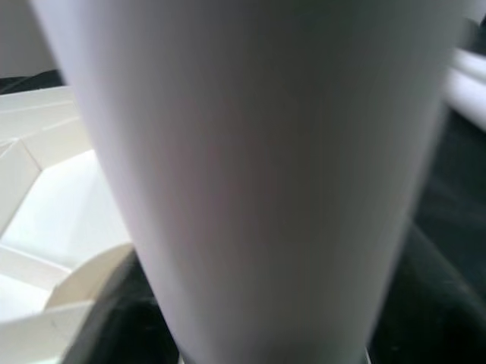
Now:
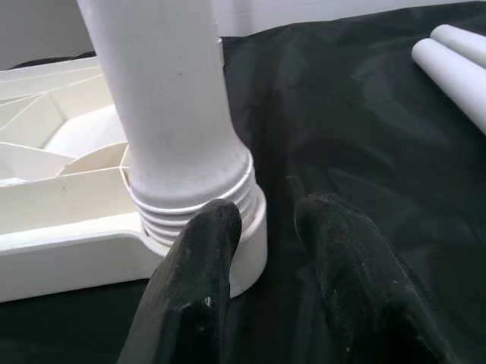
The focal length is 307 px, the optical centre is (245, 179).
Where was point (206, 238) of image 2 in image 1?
on the gripper
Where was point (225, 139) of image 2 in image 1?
moved
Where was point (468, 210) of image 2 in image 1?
out of view
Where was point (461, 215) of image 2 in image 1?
out of view
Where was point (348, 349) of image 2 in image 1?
on the gripper
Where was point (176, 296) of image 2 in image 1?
on the gripper
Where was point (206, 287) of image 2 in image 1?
on the gripper
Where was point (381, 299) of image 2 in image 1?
on the gripper
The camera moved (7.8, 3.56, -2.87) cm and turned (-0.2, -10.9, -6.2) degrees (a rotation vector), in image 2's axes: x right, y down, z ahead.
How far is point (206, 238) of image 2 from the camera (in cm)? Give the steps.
In image 1: it moves with the camera, so can't triangulate
Depth ≈ 7.1 cm
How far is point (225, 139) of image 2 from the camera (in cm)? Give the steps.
In image 1: it moved, so can't triangulate
Depth ≈ 10.9 cm
